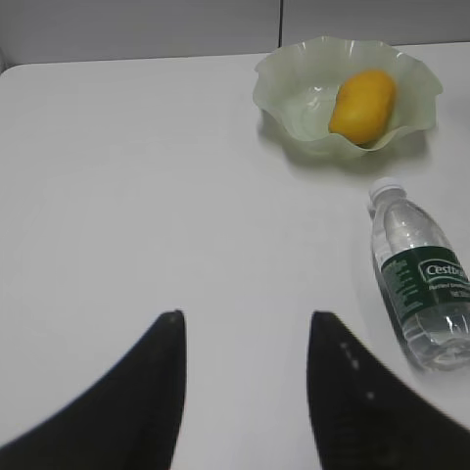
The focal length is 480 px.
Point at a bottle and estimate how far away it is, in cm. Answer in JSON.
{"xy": [445, 323], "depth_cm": 33.9}
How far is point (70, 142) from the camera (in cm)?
56.4
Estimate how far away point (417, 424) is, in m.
0.07
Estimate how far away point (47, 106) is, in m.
0.61
